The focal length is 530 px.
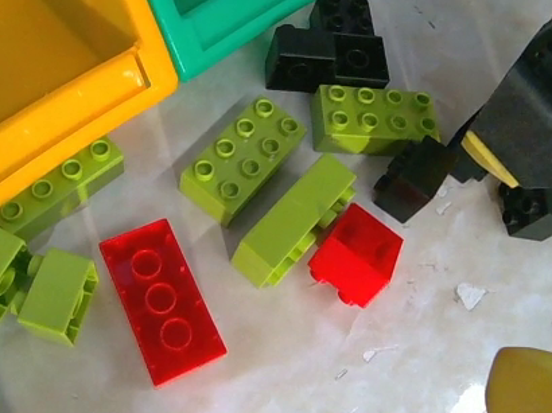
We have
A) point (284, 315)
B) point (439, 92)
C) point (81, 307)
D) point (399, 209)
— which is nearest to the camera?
point (81, 307)

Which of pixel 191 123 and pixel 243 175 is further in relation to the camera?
pixel 191 123

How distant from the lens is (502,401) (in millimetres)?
97

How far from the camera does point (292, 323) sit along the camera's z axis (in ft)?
0.827

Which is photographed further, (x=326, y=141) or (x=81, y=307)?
(x=326, y=141)

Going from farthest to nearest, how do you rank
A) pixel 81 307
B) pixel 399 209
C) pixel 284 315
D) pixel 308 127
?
pixel 308 127 → pixel 399 209 → pixel 284 315 → pixel 81 307

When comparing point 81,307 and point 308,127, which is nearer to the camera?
point 81,307

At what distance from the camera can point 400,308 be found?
26.7cm

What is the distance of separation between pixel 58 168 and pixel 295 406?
150 millimetres

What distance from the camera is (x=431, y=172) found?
0.263 metres

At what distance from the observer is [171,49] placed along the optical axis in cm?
24.4

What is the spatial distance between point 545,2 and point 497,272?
8.50 inches

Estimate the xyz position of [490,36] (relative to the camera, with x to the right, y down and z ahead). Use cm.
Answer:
(14.0, -11.2, 35.7)

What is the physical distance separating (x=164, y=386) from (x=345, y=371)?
0.082m

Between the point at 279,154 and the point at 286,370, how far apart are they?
102mm

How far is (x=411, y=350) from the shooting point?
0.260 m

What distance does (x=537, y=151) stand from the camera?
226 millimetres

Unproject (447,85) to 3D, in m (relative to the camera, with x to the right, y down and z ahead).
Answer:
(0.104, -0.074, 0.332)

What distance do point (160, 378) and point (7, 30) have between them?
206 mm

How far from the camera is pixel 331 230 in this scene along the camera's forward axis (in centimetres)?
24.8

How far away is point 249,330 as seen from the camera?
0.806ft

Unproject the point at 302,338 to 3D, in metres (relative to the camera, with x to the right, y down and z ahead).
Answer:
(0.012, 0.061, 0.250)

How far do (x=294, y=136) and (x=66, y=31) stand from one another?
0.463 feet
